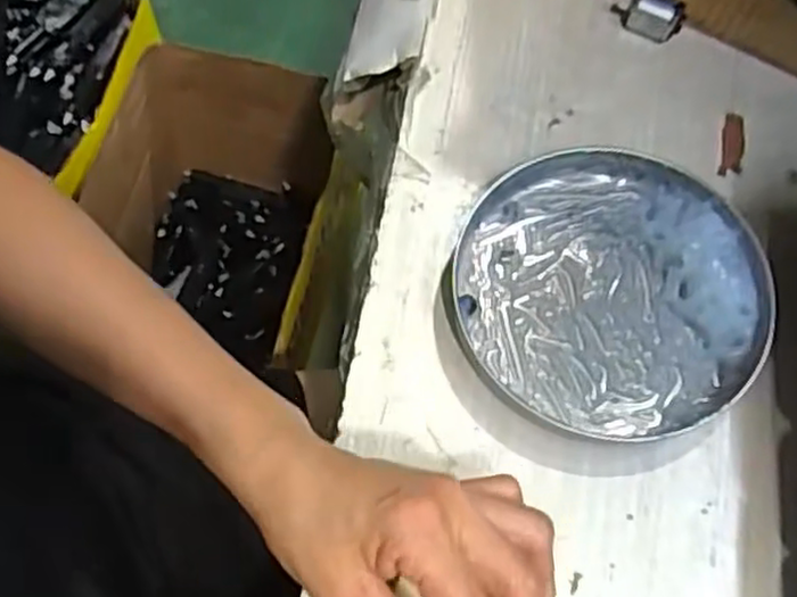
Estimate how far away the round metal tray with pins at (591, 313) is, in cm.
37.2
